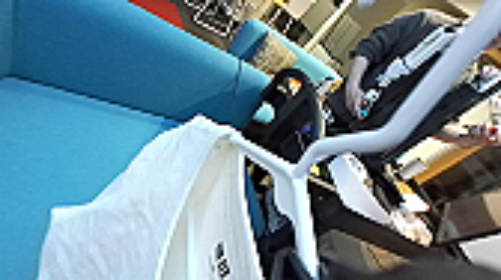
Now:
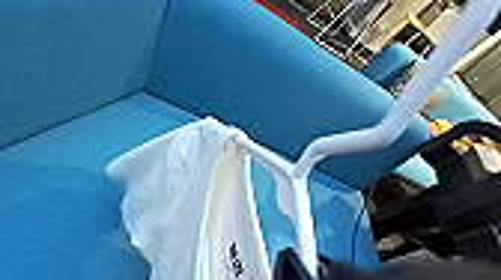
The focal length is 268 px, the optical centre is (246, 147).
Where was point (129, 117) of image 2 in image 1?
[1, 99]
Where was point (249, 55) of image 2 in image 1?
[107, 33]
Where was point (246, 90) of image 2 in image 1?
[113, 64]
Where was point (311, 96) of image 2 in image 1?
[170, 63]
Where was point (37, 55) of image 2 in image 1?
out of view
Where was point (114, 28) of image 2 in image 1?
out of view
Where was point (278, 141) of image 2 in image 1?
[154, 105]
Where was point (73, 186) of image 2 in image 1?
out of view
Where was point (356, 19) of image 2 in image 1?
[230, 0]
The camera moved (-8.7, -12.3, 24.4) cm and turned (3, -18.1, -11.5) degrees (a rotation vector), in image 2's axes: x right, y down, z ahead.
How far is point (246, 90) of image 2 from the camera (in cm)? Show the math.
In image 1: (113, 64)
Lens distortion: small
With the camera's turn undone = (113, 64) rotated by (-3, 18.1, 11.5) degrees = (223, 71)
Disparity in x = 223 - 246 = -23 px
Pixels from centre = 223 - 246 = -23 px
Depth = (focal length * move right - pixels from centre * move ahead) / disparity = (268 * (-8.7) - (-23) * 24.4) / (-23) = (-2331.6 - (-561.2)) / (-23) = -1770.4 / (-23) = 77.0 cm
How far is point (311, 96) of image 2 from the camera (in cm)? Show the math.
In image 1: (170, 63)
Lens distortion: small
With the camera's turn undone = (170, 63) rotated by (-3, 18.1, 11.5) degrees = (272, 76)
Disparity in x = 272 - 311 = -39 px
Pixels from centre = 272 - 246 = 26 px
Depth = (focal length * move right - pixels from centre * move ahead) / disparity = (268 * (-8.7) - 26 * 24.4) / (-39) = (-2331.6 - 634.4) / (-39) = -2966 / (-39) = 76.1 cm
